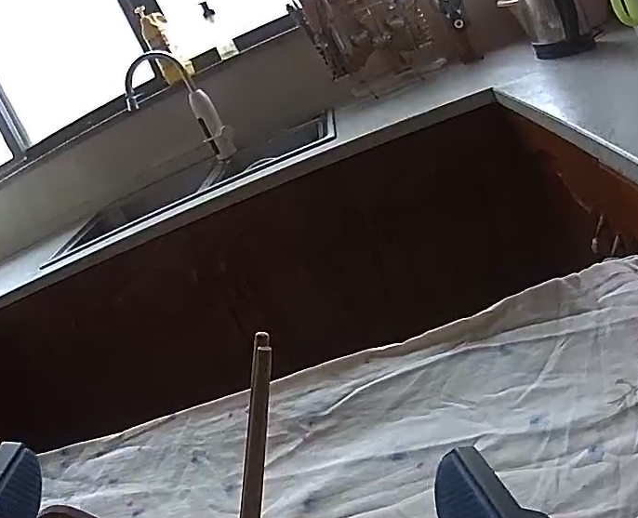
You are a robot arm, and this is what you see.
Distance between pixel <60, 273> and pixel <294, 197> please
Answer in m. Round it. Just about 0.6 m.
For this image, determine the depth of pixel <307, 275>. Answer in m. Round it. It's 1.3 m away.
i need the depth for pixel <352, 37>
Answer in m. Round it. That's 1.4 m.
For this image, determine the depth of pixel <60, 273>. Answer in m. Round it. It's about 1.3 m away.
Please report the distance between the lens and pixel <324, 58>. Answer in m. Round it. I'd say 1.4 m.
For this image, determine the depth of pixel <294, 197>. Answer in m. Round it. 1.2 m, roughly.
